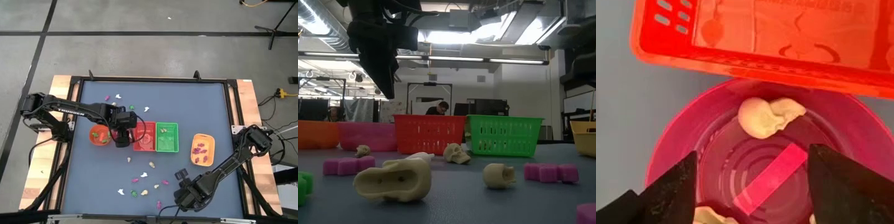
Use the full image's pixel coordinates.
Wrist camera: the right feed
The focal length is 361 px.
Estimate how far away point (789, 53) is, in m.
0.197
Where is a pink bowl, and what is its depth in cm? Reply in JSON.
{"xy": [874, 145], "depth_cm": 16.5}
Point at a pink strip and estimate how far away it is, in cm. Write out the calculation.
Pixel: (772, 176)
Endpoints: (740, 208), (801, 149)
Span in the image = sqrt((801 - 740)**2 + (208 - 149)**2) = 85 px
True span ~ 4.8 cm
Depth = focal length * true span / span in the image = 361 * 4.8 / 85 = 20.4 cm
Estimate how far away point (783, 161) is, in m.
0.199
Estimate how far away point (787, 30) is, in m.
0.197
